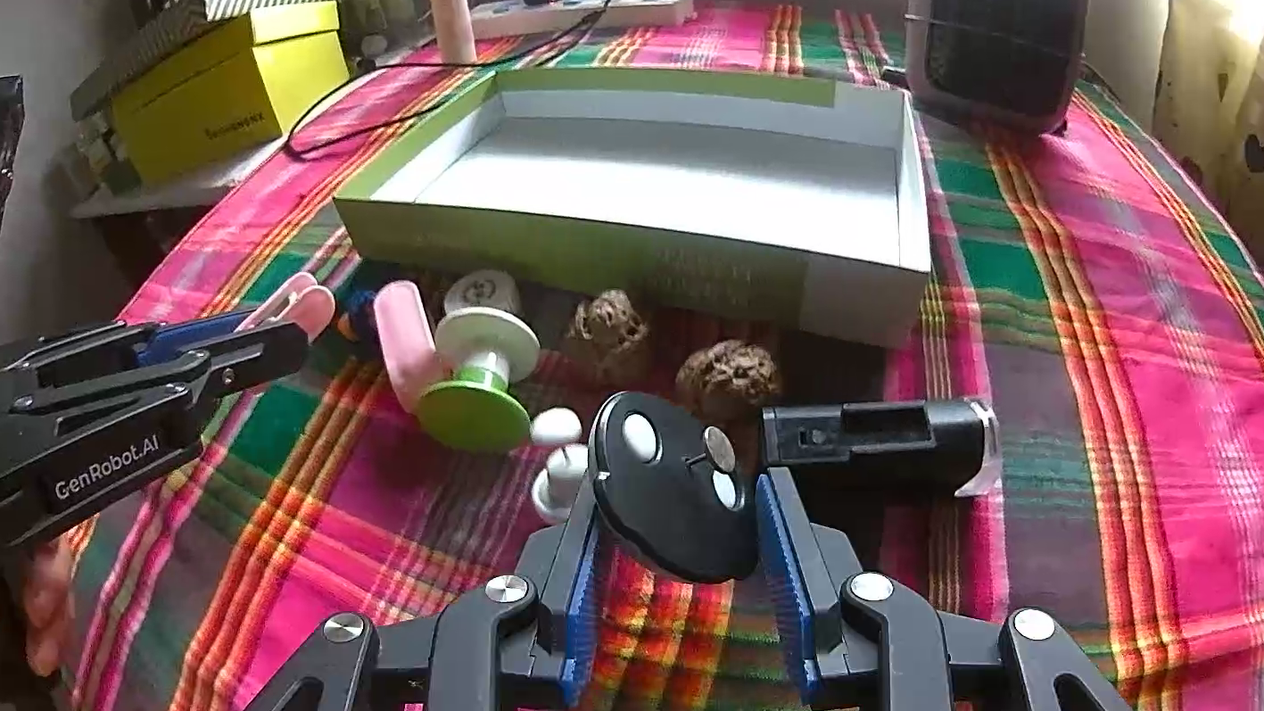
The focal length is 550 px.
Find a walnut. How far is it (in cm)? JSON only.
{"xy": [607, 337], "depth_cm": 15.7}
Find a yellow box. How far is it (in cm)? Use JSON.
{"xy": [236, 107], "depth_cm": 35.0}
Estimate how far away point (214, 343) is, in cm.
12.3
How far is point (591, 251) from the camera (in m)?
0.182
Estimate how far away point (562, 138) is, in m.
0.286
